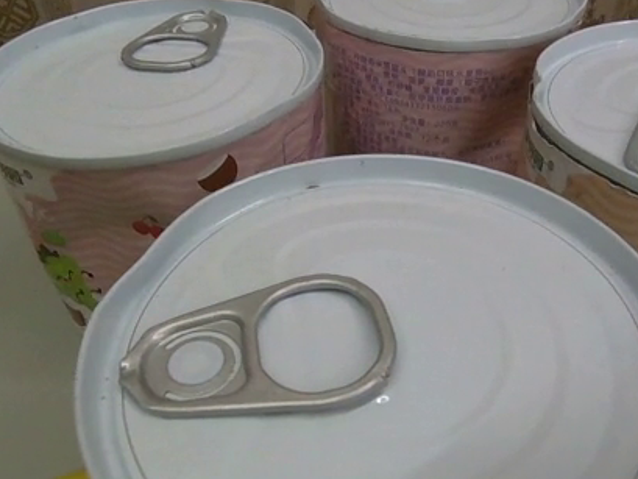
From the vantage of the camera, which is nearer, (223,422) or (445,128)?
(223,422)

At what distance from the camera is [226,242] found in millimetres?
90

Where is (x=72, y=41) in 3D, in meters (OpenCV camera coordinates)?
(-0.058, -0.047, 0.152)

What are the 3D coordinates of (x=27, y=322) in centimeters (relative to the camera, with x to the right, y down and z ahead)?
(-7.6, 2.2, 16.5)

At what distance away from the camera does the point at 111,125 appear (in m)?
0.119

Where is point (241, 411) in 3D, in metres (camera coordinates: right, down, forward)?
(-0.009, 0.019, 0.068)

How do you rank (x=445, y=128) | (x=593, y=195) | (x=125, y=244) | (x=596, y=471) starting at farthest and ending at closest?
1. (x=445, y=128)
2. (x=125, y=244)
3. (x=593, y=195)
4. (x=596, y=471)

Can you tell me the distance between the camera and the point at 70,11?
0.371 m

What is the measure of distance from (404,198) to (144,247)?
0.058 m

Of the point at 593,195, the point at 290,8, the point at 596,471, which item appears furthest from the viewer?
the point at 290,8

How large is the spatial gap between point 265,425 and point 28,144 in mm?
76

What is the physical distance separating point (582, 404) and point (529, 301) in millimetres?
15

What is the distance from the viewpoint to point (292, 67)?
134 mm

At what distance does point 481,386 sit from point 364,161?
0.043 m

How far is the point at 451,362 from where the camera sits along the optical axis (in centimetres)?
7.1

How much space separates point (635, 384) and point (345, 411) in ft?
0.112

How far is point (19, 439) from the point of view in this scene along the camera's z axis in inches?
5.44

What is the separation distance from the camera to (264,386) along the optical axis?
0.229 ft

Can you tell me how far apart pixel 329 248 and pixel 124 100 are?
6.5 centimetres

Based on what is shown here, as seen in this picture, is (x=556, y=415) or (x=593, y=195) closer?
(x=556, y=415)

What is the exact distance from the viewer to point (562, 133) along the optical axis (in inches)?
4.23

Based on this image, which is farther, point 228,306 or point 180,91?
point 180,91

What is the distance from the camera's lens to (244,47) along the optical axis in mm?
143
